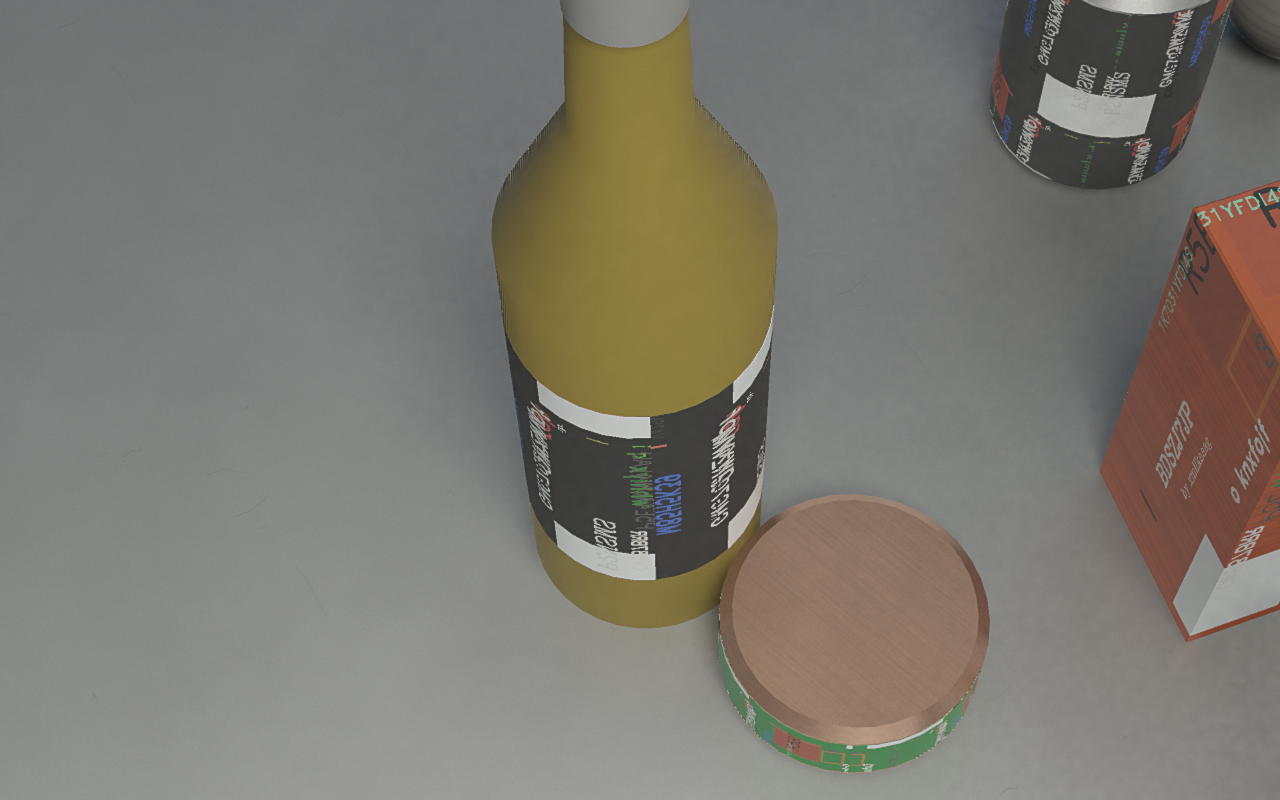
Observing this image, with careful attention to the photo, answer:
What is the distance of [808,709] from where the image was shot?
696 millimetres

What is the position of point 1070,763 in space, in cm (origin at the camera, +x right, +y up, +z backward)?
(13.7, -11.6, -72.3)

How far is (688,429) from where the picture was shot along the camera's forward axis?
24.70 inches

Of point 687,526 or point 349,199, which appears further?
point 349,199

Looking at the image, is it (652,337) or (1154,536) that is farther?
(1154,536)

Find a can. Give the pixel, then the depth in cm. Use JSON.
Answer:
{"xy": [852, 633], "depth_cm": 70.8}

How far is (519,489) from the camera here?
0.773 meters

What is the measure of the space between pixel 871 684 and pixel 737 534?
0.206 feet

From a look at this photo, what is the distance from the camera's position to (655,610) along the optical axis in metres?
0.734

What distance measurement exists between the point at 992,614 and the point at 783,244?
15.8 centimetres

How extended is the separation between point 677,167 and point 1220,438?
203 millimetres

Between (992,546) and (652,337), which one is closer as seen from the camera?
(652,337)

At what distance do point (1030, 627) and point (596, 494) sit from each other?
16.9cm

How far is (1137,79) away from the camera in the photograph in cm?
76.1

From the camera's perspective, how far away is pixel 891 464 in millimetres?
774

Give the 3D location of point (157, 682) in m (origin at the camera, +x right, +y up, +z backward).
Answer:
(-0.158, -0.092, -0.742)

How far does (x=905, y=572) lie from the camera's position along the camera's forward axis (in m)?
0.717

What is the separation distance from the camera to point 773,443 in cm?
77.9
